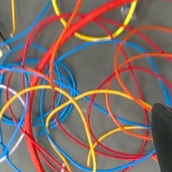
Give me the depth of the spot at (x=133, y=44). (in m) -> 0.242 m.
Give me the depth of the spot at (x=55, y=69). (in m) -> 0.259 m.
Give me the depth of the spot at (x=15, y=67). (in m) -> 0.255 m.
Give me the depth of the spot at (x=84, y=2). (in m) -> 0.248 m.
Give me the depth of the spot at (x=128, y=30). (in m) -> 0.245 m.
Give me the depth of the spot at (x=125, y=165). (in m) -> 0.246 m.
